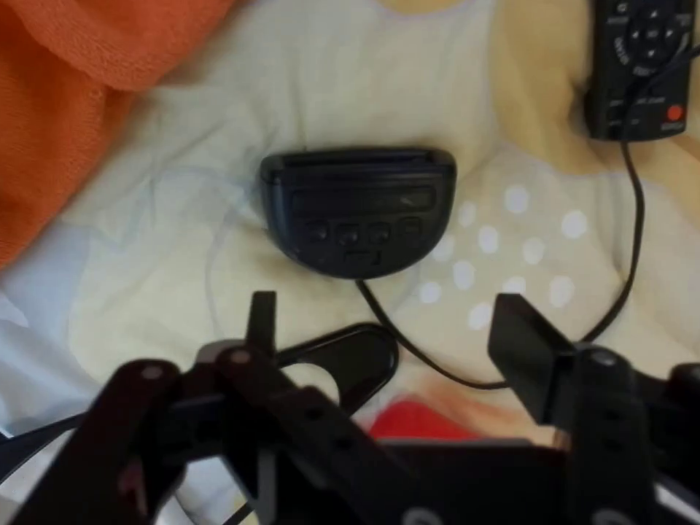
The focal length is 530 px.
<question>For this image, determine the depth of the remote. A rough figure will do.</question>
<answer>11 in</answer>
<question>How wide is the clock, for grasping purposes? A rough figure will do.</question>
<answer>4 in</answer>
